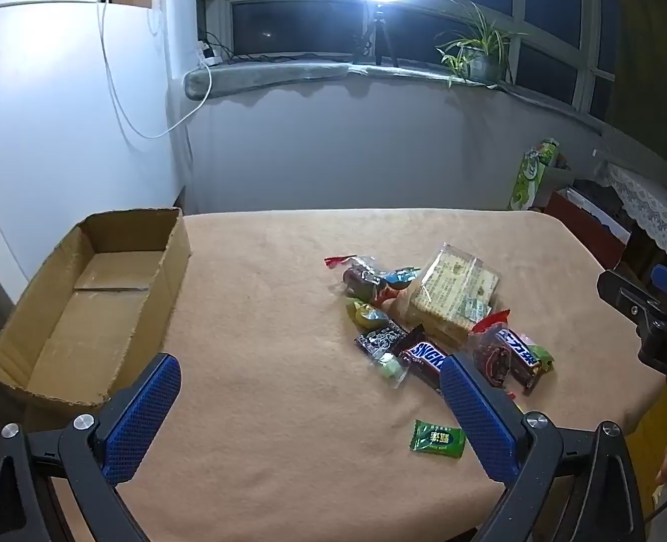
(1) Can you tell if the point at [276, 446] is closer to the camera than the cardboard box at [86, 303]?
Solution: Yes
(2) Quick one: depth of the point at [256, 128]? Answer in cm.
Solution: The camera is separated from the point at [256, 128] by 73.8 centimeters.
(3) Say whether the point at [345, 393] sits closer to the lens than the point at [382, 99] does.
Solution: Yes
